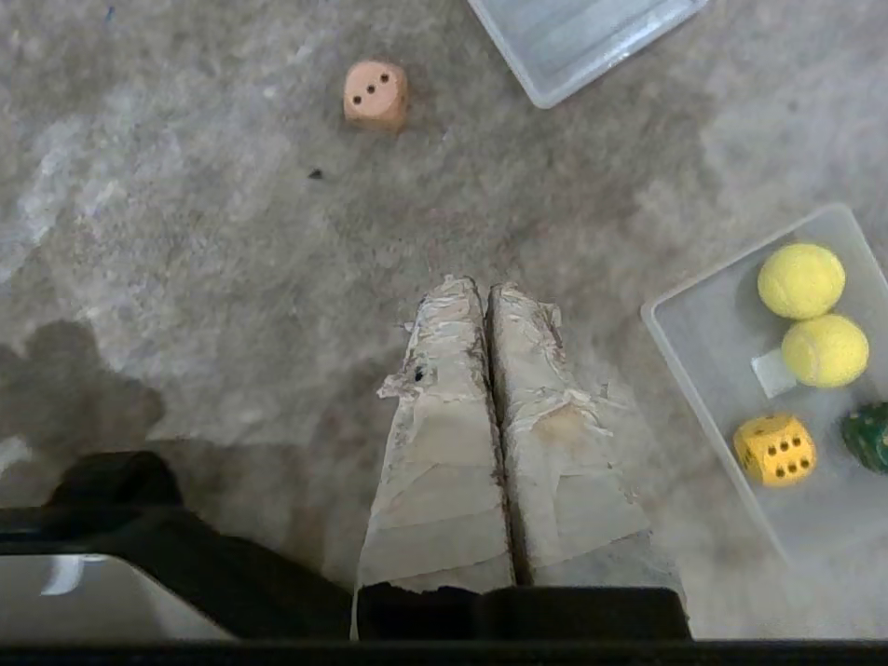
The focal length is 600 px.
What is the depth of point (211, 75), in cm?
57.7
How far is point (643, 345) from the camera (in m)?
0.573
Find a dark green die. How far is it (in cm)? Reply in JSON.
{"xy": [885, 438], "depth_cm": 51.4}
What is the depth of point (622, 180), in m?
0.559
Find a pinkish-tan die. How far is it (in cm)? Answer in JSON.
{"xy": [375, 92], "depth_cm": 51.9}
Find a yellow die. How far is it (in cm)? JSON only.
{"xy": [773, 450], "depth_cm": 52.5}
